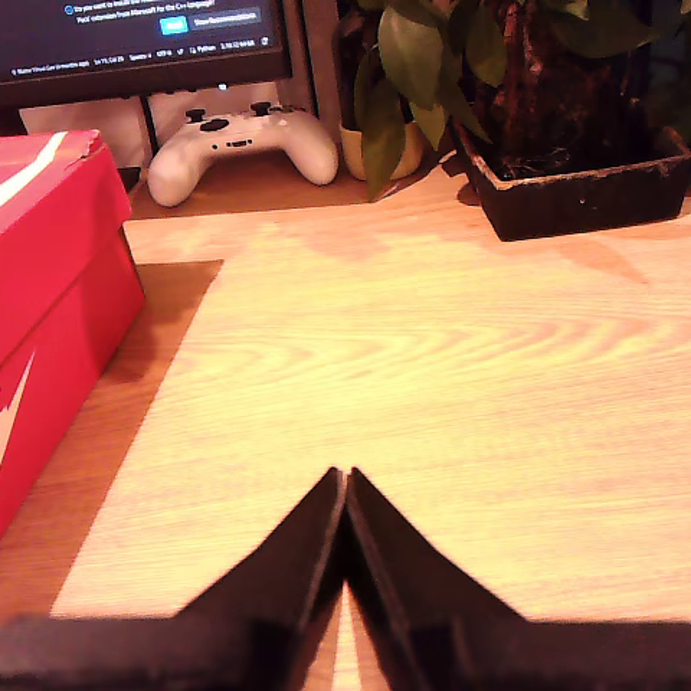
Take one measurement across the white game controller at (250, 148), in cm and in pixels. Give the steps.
Actual size ≈ 14.6 cm
Edges: (153, 162), (328, 137)
Apparent size = √((328 − 153)² + (162 − 137)²) = 177 px
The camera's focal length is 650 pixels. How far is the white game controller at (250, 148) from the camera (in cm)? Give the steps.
Depth = focal length × actual size ÷ apparent size = 650 × 14.6 ÷ 177 = 53.6 cm
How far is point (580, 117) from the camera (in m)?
0.46
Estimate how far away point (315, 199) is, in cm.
52.7
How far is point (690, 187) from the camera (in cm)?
45.7
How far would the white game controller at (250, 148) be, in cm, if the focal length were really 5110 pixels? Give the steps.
Depth = focal length × actual size ÷ apparent size = 5110 × 14.6 ÷ 177 = 421.5 cm
